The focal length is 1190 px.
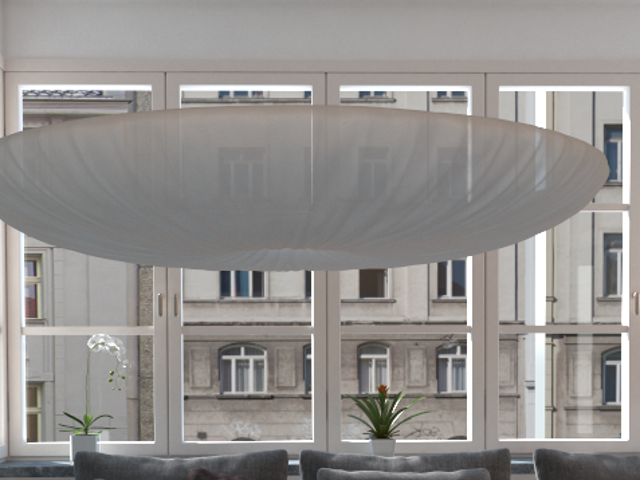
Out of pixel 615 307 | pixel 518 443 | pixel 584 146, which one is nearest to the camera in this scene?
pixel 584 146

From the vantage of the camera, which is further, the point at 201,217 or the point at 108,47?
the point at 108,47

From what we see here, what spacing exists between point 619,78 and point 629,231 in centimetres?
66

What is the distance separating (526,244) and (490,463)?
54.2m

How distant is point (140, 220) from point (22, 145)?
27 centimetres

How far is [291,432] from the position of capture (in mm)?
59754

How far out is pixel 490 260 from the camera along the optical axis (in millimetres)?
5205

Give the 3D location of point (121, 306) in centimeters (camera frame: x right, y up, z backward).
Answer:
(-1031, -343, -6158)

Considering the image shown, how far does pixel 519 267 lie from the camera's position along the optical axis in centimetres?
5791

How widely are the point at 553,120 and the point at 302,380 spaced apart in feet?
57.4

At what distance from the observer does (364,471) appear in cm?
439

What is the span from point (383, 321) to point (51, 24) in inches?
2152

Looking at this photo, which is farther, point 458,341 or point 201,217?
point 458,341

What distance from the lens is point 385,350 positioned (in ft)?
194

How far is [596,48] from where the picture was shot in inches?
210

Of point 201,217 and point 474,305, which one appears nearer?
point 201,217

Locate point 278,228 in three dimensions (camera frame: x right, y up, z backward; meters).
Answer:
(-0.08, 0.02, -2.37)

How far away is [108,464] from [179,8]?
6.62 ft

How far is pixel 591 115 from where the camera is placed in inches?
2188

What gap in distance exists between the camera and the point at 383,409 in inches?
195

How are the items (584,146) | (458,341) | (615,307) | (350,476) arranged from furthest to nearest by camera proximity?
(458,341) > (615,307) > (350,476) > (584,146)

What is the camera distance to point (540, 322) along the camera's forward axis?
92.7 ft

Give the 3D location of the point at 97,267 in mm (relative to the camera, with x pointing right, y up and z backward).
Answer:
(-11610, -1434, -62063)
